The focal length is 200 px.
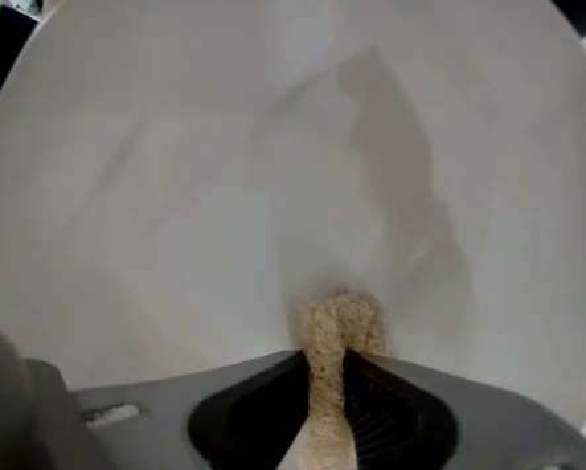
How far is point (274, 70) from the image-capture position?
0.325 ft

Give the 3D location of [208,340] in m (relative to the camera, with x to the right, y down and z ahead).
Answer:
(-0.052, 0.062, 0.109)

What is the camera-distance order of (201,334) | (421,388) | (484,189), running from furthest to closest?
(201,334) > (484,189) > (421,388)

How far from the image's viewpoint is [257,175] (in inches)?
4.08

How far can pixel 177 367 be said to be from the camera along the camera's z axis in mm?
113

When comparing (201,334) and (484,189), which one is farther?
(201,334)

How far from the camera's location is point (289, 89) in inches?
3.87

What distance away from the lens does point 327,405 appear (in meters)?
0.082

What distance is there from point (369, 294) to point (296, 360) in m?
0.049

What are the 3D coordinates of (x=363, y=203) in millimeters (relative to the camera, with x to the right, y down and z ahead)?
(34, -16, 92)

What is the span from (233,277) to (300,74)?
0.117 metres

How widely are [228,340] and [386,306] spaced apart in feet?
0.296

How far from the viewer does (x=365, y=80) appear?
3.54 inches

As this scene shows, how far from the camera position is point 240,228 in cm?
10.6

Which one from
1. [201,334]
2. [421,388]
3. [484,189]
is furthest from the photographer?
[201,334]

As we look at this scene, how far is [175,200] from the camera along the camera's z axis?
0.377ft

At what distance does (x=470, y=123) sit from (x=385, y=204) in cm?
7.0

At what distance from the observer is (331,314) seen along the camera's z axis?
101 mm

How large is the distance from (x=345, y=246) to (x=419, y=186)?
48mm

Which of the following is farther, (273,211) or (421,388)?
(273,211)

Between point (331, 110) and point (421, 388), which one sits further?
point (331, 110)

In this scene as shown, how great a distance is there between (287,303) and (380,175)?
8.0 cm

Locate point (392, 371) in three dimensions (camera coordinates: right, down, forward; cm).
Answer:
(4.0, 5.7, 6.5)
